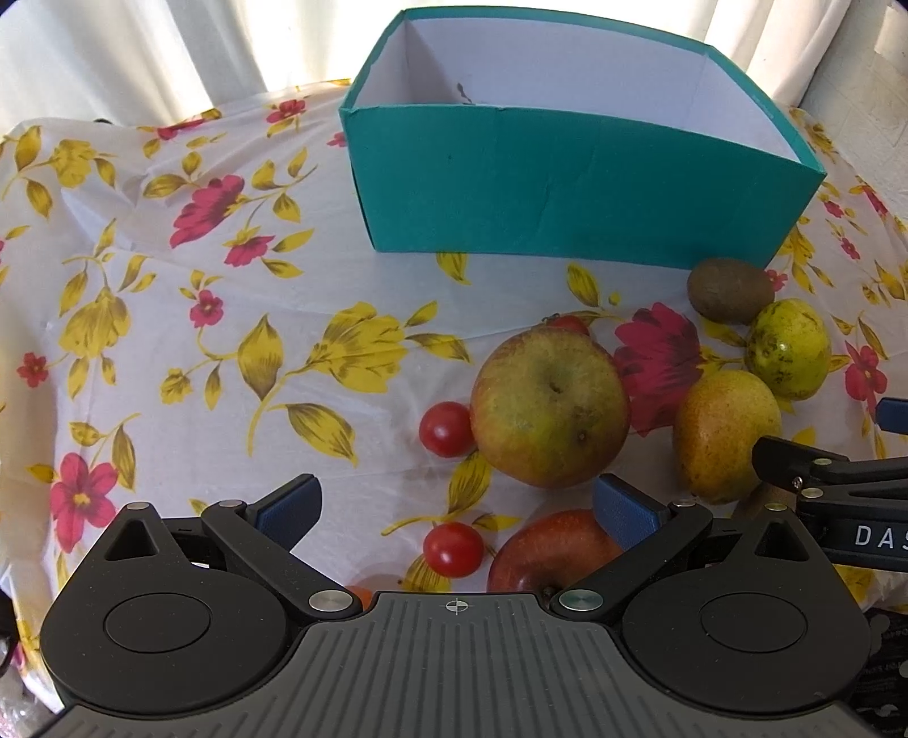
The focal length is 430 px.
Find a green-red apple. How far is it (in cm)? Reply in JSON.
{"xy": [547, 406], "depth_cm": 15.9}
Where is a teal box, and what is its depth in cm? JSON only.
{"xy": [567, 198], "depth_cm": 21.4}
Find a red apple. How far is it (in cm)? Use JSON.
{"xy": [553, 554], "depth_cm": 14.2}
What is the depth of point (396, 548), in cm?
19.1
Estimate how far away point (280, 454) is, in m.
0.212
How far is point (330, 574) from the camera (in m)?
0.185
